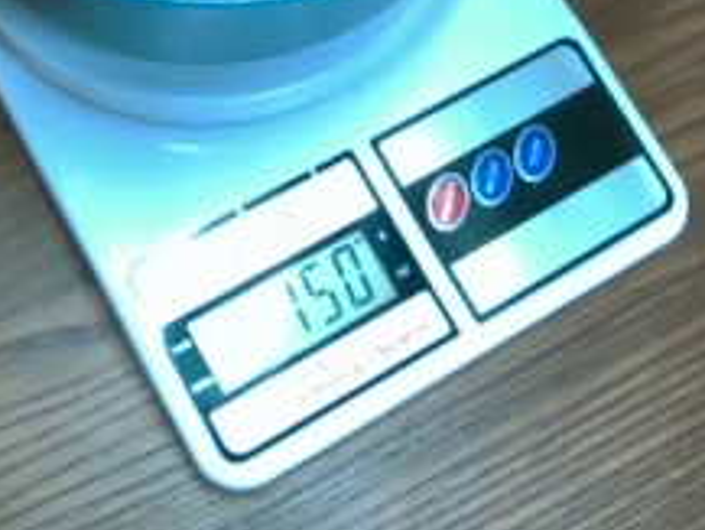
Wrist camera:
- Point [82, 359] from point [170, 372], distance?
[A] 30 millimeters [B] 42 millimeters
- A
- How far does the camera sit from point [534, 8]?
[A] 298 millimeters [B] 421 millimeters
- A
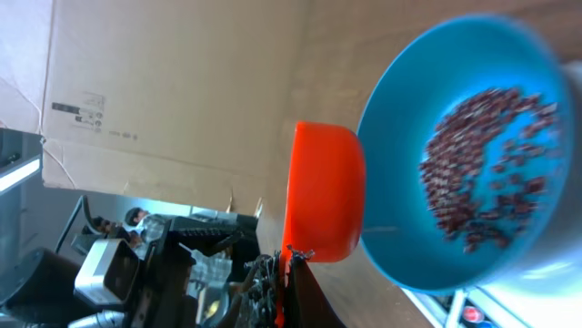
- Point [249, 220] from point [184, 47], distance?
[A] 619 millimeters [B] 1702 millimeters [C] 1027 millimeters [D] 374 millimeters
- A
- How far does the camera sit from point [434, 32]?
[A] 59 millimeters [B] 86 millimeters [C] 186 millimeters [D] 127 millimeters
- C
